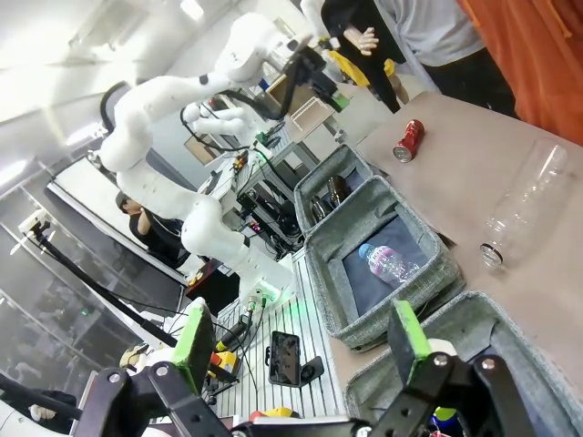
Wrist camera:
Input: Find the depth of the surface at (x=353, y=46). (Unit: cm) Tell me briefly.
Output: About 105.0 cm.
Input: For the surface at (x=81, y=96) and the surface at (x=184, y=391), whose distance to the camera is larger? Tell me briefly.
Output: The surface at (x=81, y=96) is more distant.
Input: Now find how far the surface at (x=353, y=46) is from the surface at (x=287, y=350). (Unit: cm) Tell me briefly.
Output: Approximately 100.9 cm.
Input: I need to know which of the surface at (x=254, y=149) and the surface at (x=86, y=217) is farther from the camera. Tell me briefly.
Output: The surface at (x=86, y=217) is further.
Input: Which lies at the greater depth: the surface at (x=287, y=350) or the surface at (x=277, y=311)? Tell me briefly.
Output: The surface at (x=277, y=311) is further.
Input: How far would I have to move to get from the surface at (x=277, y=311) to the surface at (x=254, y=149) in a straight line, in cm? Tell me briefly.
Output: ~170.2 cm
